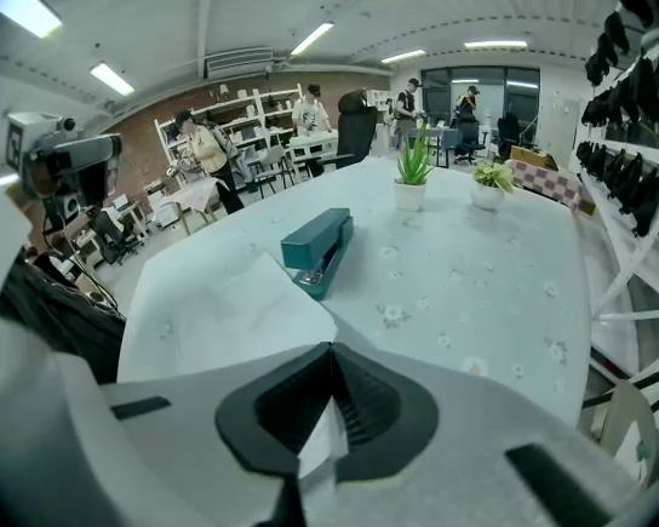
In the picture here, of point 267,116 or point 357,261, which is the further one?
point 267,116

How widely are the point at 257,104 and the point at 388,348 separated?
4.479 m

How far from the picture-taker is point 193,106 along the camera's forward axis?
7.877 feet

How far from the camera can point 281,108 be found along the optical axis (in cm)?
309.7

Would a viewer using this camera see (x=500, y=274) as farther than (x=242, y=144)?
No

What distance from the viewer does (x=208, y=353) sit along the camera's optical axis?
0.491 ft

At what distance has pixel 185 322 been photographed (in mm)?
181

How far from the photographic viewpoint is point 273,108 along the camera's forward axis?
3.011 metres

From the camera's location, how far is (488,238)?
0.201 meters

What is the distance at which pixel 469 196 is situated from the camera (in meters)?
0.295

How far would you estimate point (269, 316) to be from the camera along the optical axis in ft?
0.573

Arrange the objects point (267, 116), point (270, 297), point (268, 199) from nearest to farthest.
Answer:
1. point (270, 297)
2. point (268, 199)
3. point (267, 116)

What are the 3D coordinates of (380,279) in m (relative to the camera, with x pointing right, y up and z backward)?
(0.054, -0.017, -0.187)

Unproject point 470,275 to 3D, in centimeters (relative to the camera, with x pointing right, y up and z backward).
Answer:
(15.1, -1.5, -16.6)

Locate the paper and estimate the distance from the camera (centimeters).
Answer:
(227, 313), 18.5 centimeters

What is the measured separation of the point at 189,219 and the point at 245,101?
2609 millimetres

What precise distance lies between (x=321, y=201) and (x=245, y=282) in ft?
0.777

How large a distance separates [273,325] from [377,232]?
0.600 ft
